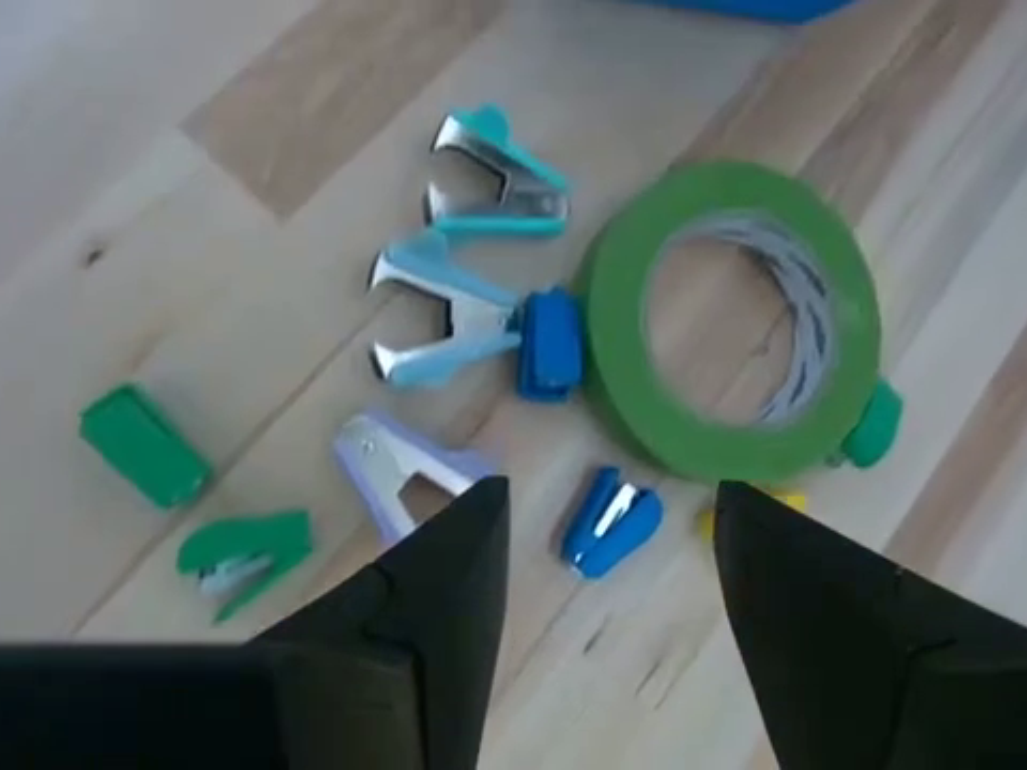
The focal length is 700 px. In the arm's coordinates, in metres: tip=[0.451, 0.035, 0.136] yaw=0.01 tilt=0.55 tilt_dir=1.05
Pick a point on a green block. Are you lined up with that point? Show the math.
Green block: at (144, 445)
Going straight down, the gripper lands at: (460, 482)
Error right in the picture ~ -0.097 m
Error up in the picture ~ 0.011 m
Picture right, in the arm's axes = (cos(yaw), sin(yaw)) = (cos(0.01), sin(0.01)) = (1.000, 0.010)
Picture up, in the arm's axes = (-sin(yaw), cos(yaw)) = (-0.010, 1.000)
Move = error right * picture right + error up * picture up = -0.097 * (1.000, 0.010) + 0.011 * (-0.010, 1.000) = (-0.097, 0.010) m
Target = tip + move = (0.451, 0.035) + (-0.097, 0.010) = (0.354, 0.045) m
Distance to move = sqrt((-0.097)**2 + 0.010**2) = 0.098 m
Lined up (within 0.02 m)? 0.098 >= 0.02, so no
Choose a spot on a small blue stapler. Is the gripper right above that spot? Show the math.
Small blue stapler: at (610, 520)
Going straight down, the gripper lands at: (460, 482)
Error right in the picture ~ 0.051 m
Error up in the picture ~ -0.014 m
Picture right, in the arm's axes = (cos(yaw), sin(yaw)) = (cos(0.01), sin(0.01)) = (1.000, 0.010)
Picture up, in the arm's axes = (-sin(yaw), cos(yaw)) = (-0.010, 1.000)
Move = error right * picture right + error up * picture up = 0.051 * (1.000, 0.010) + (-0.014) * (-0.010, 1.000) = (0.051, -0.013) m
Target = tip + move = (0.451, 0.035) + (0.051, -0.013) = (0.502, 0.022) m
Distance to move = sqrt(0.051**2 + (-0.013)**2) = 0.053 m
Lined up (within 0.02 m)? 0.053 >= 0.02, so no
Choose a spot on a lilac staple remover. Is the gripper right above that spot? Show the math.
Lilac staple remover: at (409, 465)
Going straight down, the gripper lands at: (460, 482)
Error right in the picture ~ -0.020 m
Error up in the picture ~ 0.006 m
Picture right, in the arm's axes = (cos(yaw), sin(yaw)) = (cos(0.01), sin(0.01)) = (1.000, 0.010)
Picture up, in the arm's axes = (-sin(yaw), cos(yaw)) = (-0.010, 1.000)
Move = error right * picture right + error up * picture up = -0.020 * (1.000, 0.010) + 0.006 * (-0.010, 1.000) = (-0.020, 0.006) m
Target = tip + move = (0.451, 0.035) + (-0.020, 0.006) = (0.431, 0.041) m
Distance to move = sqrt((-0.020)**2 + 0.006**2) = 0.021 m
Lined up (within 0.02 m)? 0.021 >= 0.02, so no
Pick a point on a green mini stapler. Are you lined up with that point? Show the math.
Green mini stapler: at (247, 557)
Going straight down, the gripper lands at: (460, 482)
Error right in the picture ~ -0.068 m
Error up in the picture ~ -0.022 m
Picture right, in the arm's axes = (cos(yaw), sin(yaw)) = (cos(0.01), sin(0.01)) = (1.000, 0.010)
Picture up, in the arm's axes = (-sin(yaw), cos(yaw)) = (-0.010, 1.000)
Move = error right * picture right + error up * picture up = -0.068 * (1.000, 0.010) + (-0.022) * (-0.010, 1.000) = (-0.068, -0.023) m
Target = tip + move = (0.451, 0.035) + (-0.068, -0.023) = (0.383, 0.012) m
Distance to move = sqrt((-0.068)**2 + (-0.023)**2) = 0.072 m
Lined up (within 0.02 m)? 0.072 >= 0.02, so no
